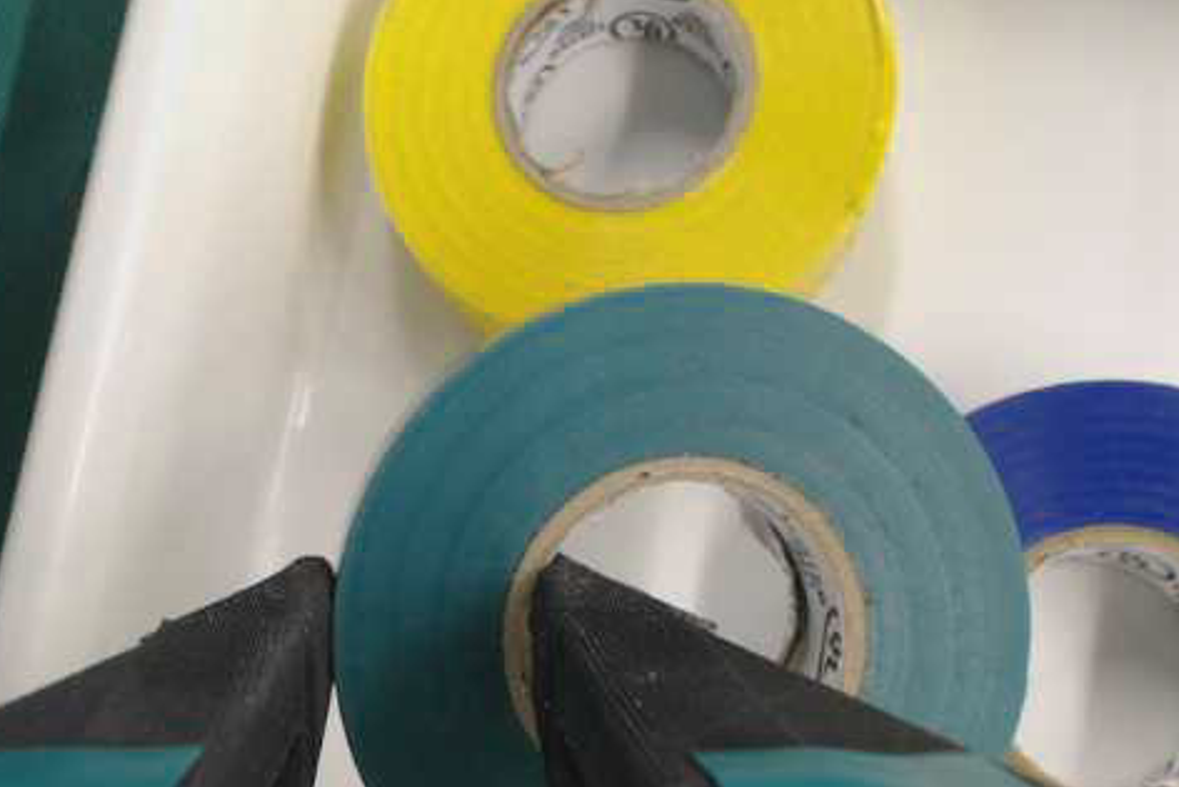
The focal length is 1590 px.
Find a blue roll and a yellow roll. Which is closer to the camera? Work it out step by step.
Blue roll: pixel (745, 391), depth ≈ 14.4 cm
Yellow roll: pixel (795, 33), depth ≈ 21.1 cm
Compare the depths: 14.4 < 21.1
Closer to the camera: blue roll
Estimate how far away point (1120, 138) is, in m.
0.22
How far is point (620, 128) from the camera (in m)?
0.23
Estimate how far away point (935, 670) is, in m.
0.14
